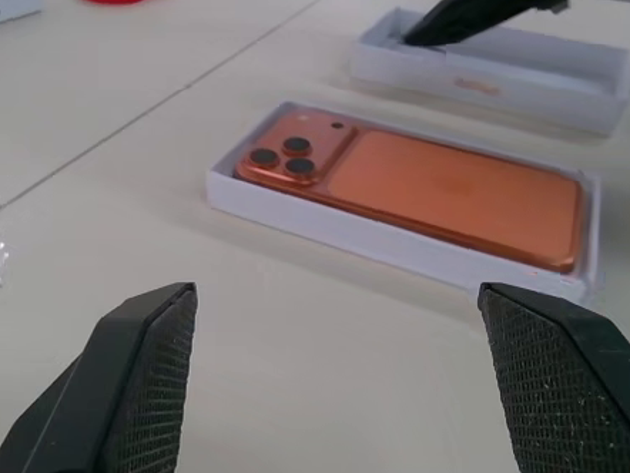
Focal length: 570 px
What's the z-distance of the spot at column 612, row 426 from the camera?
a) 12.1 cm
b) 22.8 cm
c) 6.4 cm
c
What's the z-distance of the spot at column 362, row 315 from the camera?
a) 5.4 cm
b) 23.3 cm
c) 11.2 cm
b
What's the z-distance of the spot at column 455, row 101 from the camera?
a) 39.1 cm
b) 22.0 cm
a
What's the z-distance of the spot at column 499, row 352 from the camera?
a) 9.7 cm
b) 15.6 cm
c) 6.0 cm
a
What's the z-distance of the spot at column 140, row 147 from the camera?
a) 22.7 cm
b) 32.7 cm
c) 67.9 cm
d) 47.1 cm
b
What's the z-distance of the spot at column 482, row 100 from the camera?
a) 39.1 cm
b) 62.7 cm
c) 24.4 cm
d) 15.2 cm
a
